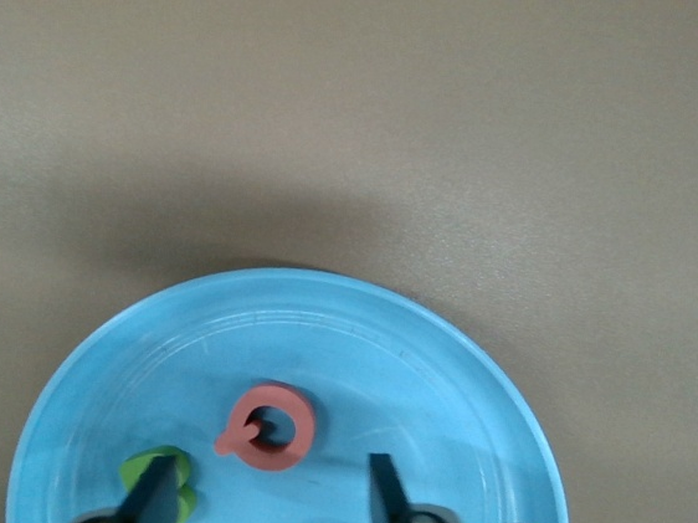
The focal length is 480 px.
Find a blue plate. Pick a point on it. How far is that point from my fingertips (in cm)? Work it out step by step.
Where the fingertips would meet: pixel (271, 475), depth ≈ 16.4 cm
Blue plate: pixel (395, 382), depth ≈ 17.4 cm
Ahead = object depth - fingertip depth = 17.4 - 16.4 = 1.0 cm
Right of the fingertips ≈ 4.4 cm
Down from the fingertips ≈ -3.0 cm
Straight-line distance = sqrt(ahead^2 + right^2 + down^2) = sqrt(1.0^2 + 4.4^2 + (-3.0)^2) = 5.4 cm
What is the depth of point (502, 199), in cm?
17.4
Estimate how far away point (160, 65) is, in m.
0.17
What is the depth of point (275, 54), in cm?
17.2
